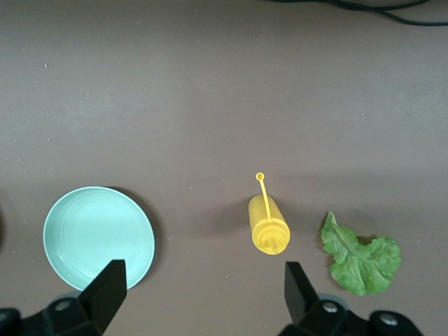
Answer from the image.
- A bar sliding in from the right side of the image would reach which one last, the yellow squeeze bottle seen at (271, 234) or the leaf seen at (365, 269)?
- The yellow squeeze bottle.
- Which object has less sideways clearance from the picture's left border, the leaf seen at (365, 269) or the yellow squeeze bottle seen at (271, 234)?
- The yellow squeeze bottle.
